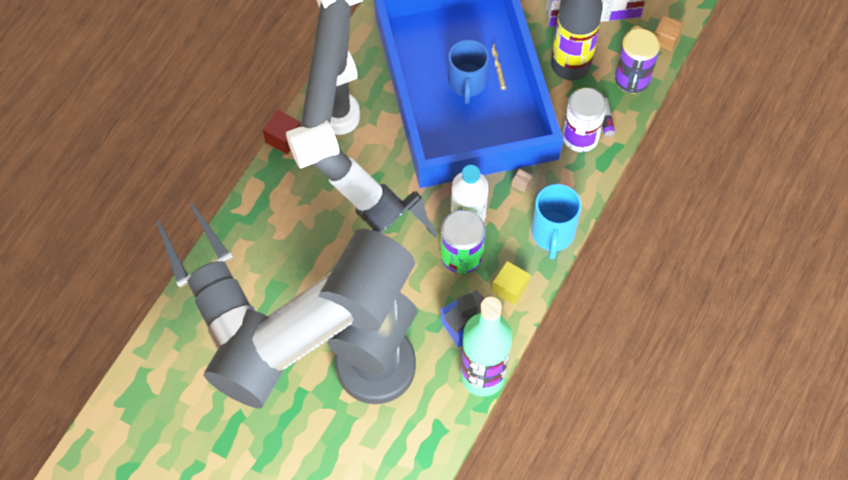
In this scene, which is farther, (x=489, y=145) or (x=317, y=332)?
(x=489, y=145)

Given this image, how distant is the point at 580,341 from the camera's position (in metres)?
3.271

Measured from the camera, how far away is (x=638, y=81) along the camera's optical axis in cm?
252.7

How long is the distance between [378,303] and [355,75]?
57.0 centimetres

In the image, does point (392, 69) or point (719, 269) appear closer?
point (392, 69)

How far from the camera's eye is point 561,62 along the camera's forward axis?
254.0 centimetres

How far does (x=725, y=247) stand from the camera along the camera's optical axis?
11.077 ft

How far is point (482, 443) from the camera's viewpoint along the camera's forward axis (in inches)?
124.56

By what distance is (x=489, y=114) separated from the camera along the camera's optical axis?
8.352 ft

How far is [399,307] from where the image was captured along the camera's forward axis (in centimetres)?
214.3

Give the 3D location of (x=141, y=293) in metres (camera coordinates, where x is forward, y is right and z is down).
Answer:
(3.320, -0.678, 0.128)

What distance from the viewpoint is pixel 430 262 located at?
7.943 feet

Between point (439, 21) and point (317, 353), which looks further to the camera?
point (439, 21)

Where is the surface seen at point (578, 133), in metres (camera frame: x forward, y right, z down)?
(2.455, 0.274, -0.189)

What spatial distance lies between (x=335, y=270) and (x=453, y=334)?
41.1 cm

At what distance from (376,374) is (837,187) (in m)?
1.664

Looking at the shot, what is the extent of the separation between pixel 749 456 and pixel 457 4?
4.160ft
